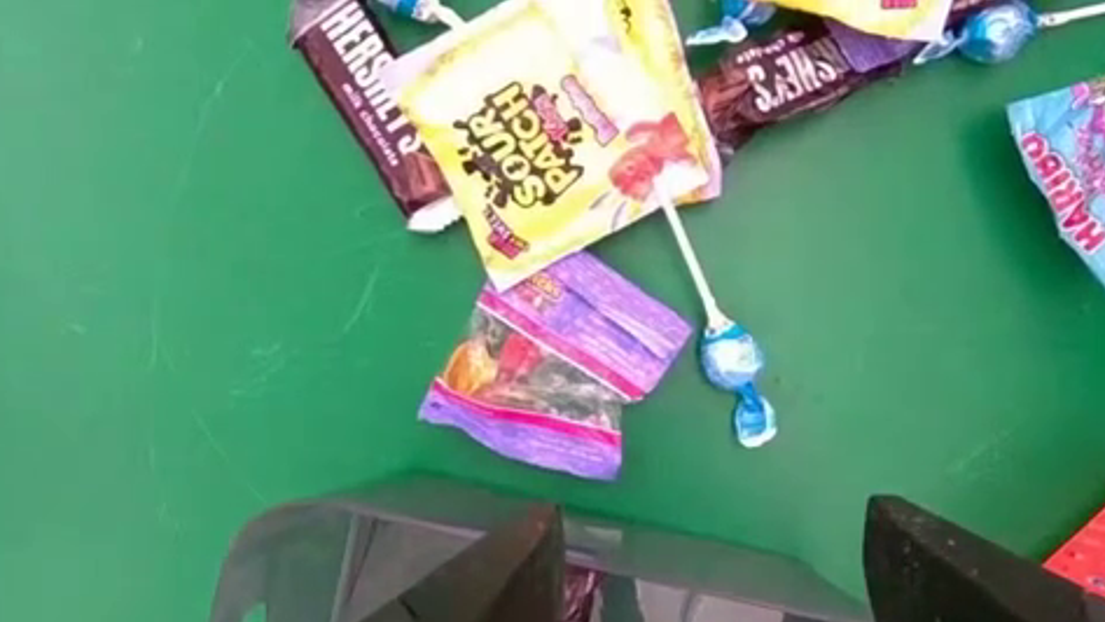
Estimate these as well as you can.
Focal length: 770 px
**What width must the gripper clear to close on the purple packet located at [564, 356]?
a: 3.9 centimeters
b: 1.6 centimeters
c: 6.0 centimeters
d: 2.5 centimeters**
c

